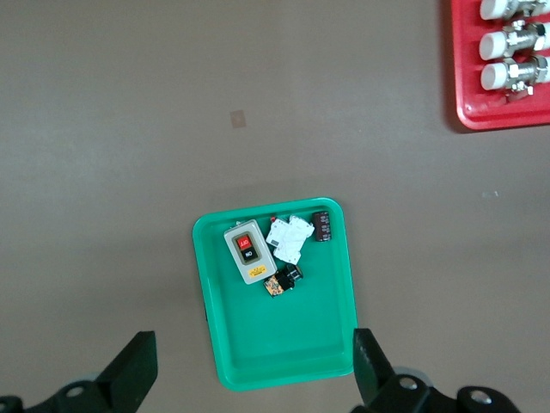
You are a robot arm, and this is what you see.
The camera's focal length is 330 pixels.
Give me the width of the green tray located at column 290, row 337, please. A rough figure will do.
26 cm

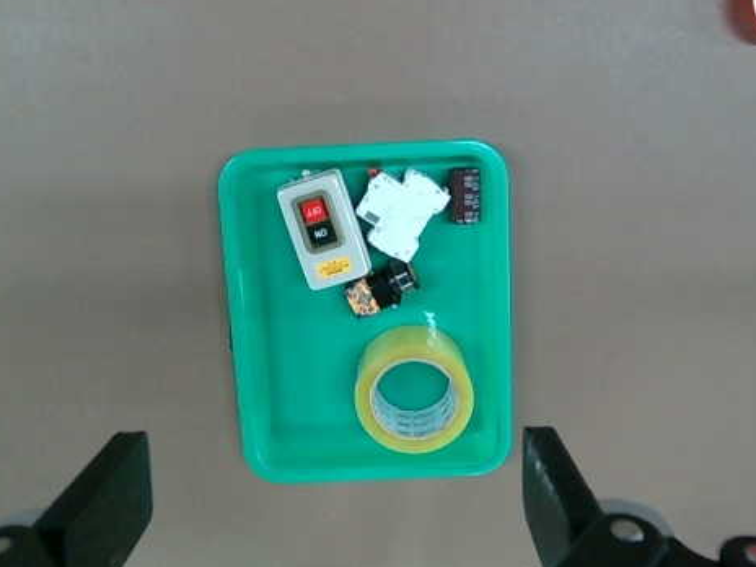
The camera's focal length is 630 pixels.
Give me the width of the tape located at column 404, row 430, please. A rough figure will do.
11 cm

